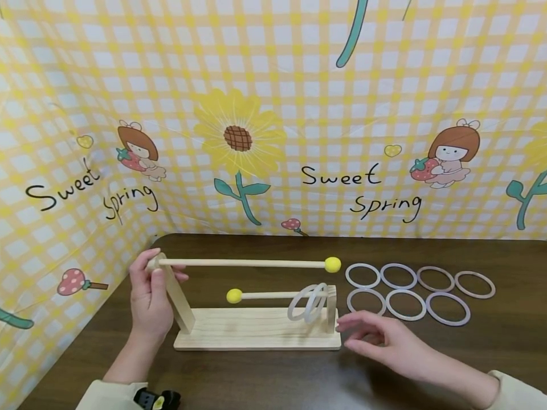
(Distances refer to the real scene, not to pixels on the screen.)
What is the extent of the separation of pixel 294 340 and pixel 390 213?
1.189ft

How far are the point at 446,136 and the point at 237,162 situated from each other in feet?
1.336

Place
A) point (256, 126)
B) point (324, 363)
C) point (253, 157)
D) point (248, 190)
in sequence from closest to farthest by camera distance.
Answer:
point (324, 363), point (256, 126), point (253, 157), point (248, 190)

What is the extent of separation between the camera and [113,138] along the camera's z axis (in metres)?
0.636

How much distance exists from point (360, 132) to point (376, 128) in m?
0.029

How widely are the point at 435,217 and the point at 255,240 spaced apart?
0.447m

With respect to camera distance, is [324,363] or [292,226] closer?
[324,363]

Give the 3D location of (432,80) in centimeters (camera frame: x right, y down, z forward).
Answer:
(25.4, -22.1, 42.1)

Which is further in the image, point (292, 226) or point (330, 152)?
point (292, 226)

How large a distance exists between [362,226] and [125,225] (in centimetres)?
56.2

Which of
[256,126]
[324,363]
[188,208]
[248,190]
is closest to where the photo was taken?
[324,363]

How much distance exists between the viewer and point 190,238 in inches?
30.14

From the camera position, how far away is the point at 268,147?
53.4 cm

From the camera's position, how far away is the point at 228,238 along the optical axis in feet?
2.479

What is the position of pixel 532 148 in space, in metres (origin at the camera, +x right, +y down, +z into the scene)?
(0.488, -0.120, 0.476)

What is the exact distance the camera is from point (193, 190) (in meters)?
0.645

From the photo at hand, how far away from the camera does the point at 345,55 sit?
0.402m

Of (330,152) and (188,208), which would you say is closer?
(330,152)

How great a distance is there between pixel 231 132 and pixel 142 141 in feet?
0.628

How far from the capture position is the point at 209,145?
1.919 ft

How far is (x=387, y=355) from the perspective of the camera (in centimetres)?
33.2

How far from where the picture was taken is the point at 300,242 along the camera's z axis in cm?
71.7

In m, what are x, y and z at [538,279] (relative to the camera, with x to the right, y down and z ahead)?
(0.545, 0.170, 0.518)
